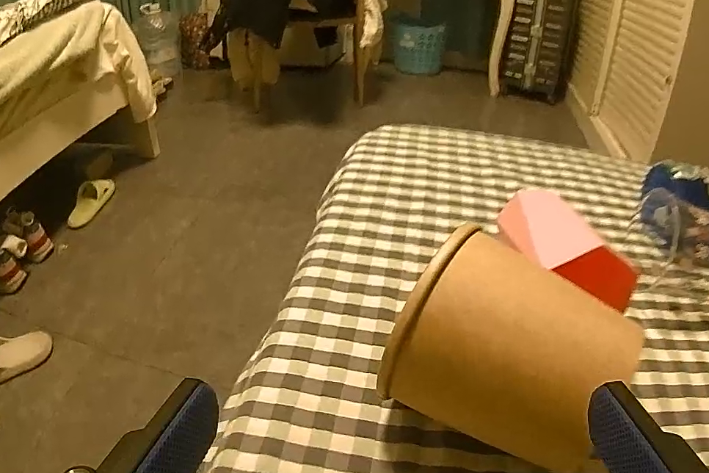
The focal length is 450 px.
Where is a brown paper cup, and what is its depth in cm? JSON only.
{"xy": [498, 347], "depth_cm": 15.5}
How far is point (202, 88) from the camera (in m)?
2.079
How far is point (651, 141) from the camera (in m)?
1.183
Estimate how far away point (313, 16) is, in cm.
157.7
